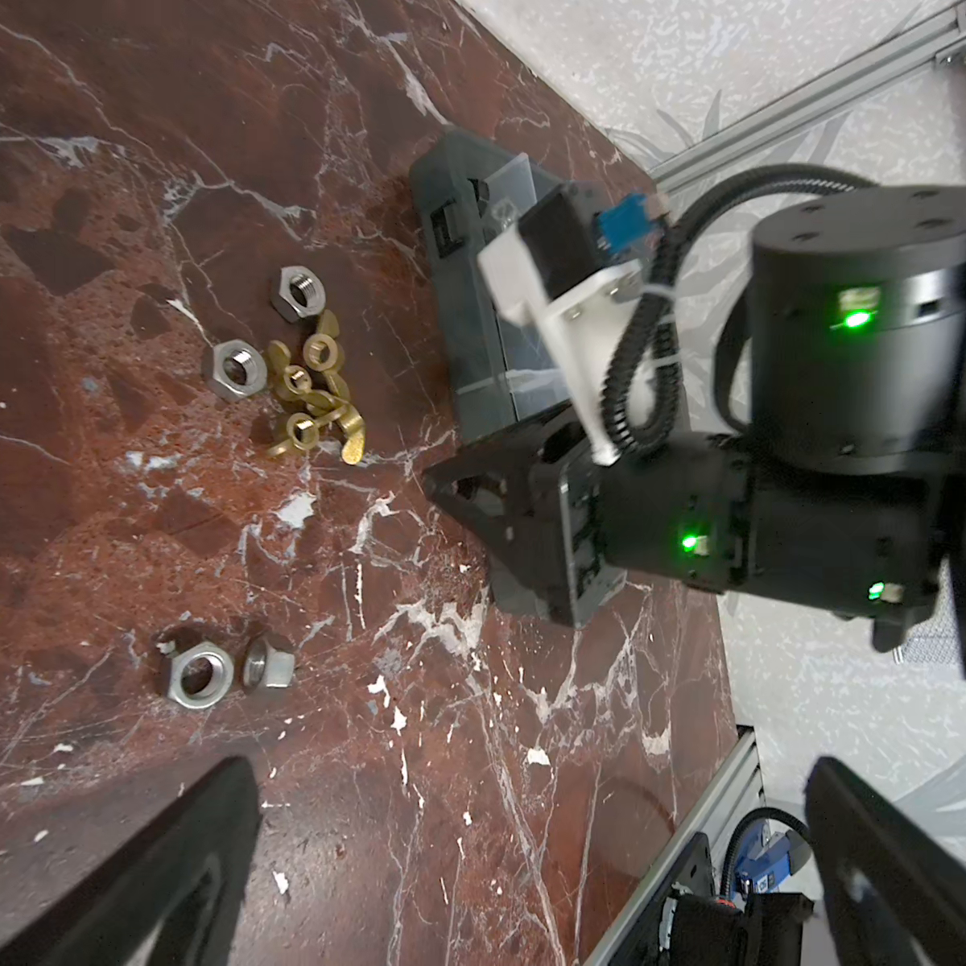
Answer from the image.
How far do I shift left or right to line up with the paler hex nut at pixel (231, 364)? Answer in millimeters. 141 mm to the left
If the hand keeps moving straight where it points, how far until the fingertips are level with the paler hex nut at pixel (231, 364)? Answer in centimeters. 19.3 cm
